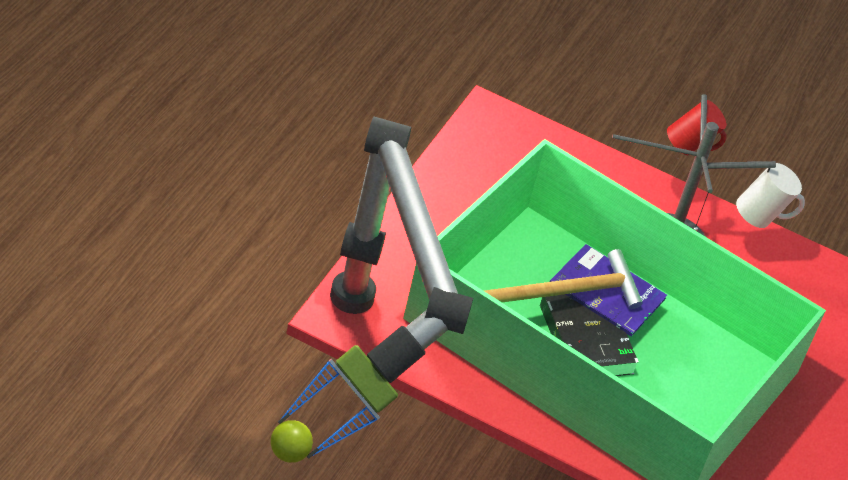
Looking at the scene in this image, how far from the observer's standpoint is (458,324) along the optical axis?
3.31 meters

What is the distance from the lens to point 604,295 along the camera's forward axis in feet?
12.39

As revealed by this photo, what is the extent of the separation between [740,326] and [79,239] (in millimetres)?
1570

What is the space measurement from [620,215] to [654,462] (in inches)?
20.35

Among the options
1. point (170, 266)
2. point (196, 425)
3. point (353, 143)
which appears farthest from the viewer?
point (353, 143)

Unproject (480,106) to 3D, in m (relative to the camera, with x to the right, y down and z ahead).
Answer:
(0.111, -0.263, 4.141)

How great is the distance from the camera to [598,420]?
11.663ft

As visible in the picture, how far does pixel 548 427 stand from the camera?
3.60 m

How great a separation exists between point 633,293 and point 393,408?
852 mm

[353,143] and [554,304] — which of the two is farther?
[353,143]

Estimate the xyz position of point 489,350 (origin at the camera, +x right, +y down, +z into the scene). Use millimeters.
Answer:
(113, 191, 3627)

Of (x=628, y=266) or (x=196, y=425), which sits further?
(x=196, y=425)

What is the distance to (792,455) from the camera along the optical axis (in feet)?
11.98

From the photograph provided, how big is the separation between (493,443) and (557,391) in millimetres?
856

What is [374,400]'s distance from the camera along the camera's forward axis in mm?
3308

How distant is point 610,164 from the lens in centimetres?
408.7

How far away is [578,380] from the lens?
3530 mm
